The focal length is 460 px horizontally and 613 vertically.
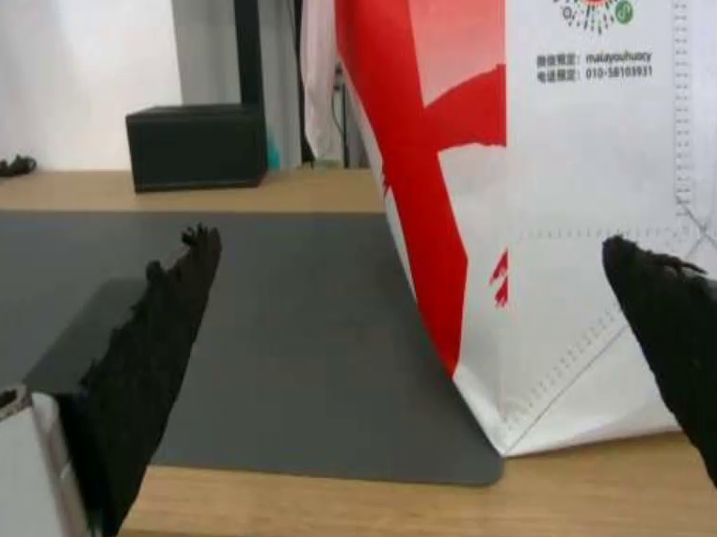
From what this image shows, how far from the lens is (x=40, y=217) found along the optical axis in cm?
70.2

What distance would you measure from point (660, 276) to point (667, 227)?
17.2 centimetres

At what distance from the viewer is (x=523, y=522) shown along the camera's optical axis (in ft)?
0.786

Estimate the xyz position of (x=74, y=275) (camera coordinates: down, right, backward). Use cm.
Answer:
(0.5, -31.8, -51.8)

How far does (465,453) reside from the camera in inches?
10.95

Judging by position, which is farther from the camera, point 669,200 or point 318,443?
point 318,443

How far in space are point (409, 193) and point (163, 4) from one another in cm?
75.5

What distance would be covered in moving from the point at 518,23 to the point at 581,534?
0.197m

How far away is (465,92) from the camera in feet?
0.800

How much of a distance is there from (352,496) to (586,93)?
0.205 m

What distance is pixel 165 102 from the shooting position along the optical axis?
2.903ft

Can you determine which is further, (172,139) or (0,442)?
(172,139)

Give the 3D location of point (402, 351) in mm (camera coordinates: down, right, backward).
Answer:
(49, 35, -368)

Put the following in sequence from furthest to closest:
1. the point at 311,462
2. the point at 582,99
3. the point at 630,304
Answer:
the point at 311,462 > the point at 582,99 > the point at 630,304

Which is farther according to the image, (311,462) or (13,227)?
(13,227)

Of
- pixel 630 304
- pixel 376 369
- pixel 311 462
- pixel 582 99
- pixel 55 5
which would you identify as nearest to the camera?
pixel 630 304

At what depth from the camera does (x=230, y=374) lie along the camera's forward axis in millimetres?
354

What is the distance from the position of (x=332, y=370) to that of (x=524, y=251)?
0.544 ft

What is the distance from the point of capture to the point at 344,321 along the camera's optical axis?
0.407 metres

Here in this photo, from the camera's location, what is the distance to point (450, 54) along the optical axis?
246 mm

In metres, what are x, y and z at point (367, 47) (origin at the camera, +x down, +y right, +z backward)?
(-0.102, 0.005, -0.277)

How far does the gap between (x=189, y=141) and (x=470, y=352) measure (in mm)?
609

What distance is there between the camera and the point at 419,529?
241 millimetres
